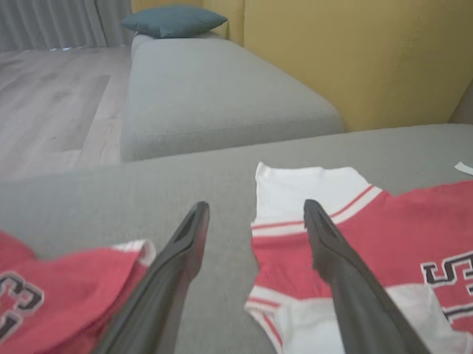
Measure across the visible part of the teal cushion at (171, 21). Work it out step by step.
Physical size ≈ 65.6 cm
Edges: (121, 23), (227, 20)
Size in the image = √((227 - 121)² + (23 - 20)²) = 106 px
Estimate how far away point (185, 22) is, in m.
1.344
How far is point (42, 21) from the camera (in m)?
2.514
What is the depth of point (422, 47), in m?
0.509
